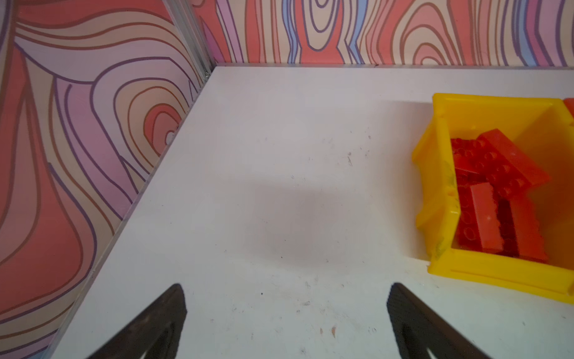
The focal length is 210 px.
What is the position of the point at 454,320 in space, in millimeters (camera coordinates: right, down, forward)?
(163, 128, 205)

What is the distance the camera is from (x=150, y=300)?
0.823 feet

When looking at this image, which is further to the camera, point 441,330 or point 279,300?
point 279,300

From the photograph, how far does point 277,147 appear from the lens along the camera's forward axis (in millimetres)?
339

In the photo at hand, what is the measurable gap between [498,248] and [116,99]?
0.52 metres

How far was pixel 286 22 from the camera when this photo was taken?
0.41 m

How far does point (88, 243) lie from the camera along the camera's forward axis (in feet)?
1.03

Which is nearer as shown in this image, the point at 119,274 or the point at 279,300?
the point at 279,300

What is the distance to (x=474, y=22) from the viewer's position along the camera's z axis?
34.6cm

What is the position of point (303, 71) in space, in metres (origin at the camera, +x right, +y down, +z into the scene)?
(0.034, -0.206, 0.426)

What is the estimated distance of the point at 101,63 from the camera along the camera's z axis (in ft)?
1.00

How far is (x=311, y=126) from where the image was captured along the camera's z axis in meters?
0.35

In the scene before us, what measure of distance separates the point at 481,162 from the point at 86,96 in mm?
507

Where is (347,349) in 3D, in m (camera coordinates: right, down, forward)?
(0.058, 0.154, 0.205)

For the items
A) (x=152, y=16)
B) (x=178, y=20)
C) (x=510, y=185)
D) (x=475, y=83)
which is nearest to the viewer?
(x=510, y=185)

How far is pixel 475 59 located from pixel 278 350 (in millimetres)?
540

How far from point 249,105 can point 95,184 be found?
270 millimetres

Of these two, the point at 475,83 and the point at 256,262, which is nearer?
the point at 256,262

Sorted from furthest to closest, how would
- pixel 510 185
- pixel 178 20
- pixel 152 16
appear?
pixel 178 20
pixel 152 16
pixel 510 185

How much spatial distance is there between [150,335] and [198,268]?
0.666 feet

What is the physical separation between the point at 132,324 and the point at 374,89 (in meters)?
0.42

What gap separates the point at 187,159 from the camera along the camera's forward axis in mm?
351

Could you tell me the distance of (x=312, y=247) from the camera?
255 millimetres
